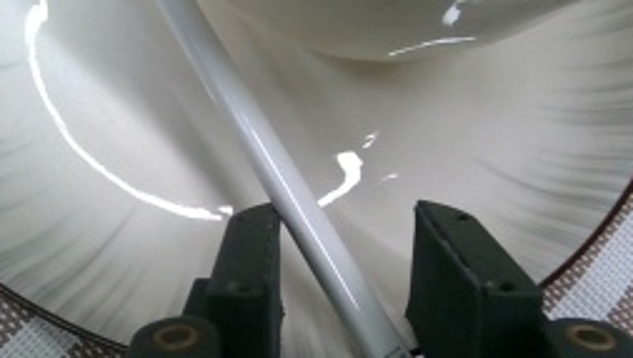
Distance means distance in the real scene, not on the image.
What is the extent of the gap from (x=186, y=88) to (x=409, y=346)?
0.259 ft

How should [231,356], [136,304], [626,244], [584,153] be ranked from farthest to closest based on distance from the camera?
[626,244] > [584,153] > [136,304] > [231,356]

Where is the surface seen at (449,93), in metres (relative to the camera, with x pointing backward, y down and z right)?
(-0.140, -0.021, 0.033)

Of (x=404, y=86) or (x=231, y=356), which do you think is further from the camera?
(x=404, y=86)

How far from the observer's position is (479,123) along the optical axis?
0.455 ft

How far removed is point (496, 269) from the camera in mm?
76

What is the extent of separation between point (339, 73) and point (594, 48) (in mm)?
63

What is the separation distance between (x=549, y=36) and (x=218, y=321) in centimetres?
11.7

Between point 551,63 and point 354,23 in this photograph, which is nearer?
point 354,23

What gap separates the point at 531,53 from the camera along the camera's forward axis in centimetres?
14.3

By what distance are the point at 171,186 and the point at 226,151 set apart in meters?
0.015

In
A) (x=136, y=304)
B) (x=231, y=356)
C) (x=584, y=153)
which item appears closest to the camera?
(x=231, y=356)

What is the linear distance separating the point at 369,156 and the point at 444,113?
0.022m

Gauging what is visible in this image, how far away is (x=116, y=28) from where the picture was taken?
132mm

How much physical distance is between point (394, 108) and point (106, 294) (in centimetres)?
8.0

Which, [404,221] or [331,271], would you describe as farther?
[404,221]

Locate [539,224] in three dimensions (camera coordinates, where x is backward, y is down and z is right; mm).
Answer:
(-121, 10, 49)

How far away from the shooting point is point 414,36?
0.307ft

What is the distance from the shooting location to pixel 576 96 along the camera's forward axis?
0.136 m

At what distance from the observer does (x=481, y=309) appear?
71 millimetres

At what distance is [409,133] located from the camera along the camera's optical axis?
0.137 metres

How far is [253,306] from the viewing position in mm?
70

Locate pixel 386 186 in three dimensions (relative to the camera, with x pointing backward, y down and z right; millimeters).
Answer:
(-133, 2, 17)
